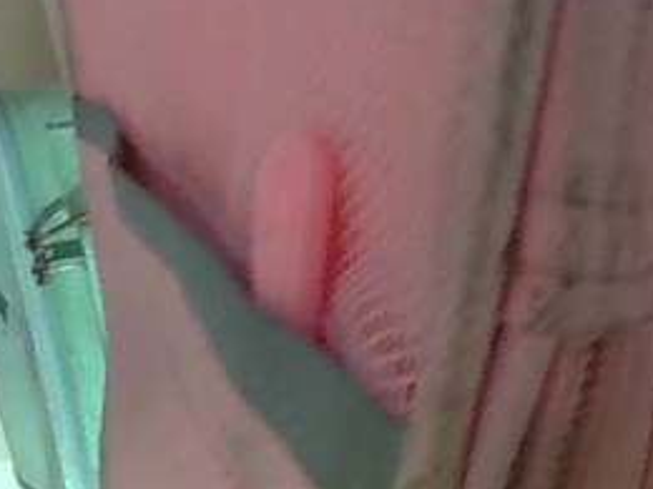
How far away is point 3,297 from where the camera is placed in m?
0.591

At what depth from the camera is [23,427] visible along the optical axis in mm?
627

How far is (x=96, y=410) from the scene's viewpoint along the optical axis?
53.0 centimetres

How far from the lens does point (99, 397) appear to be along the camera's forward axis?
53.0cm

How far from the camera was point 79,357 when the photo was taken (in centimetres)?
52.6
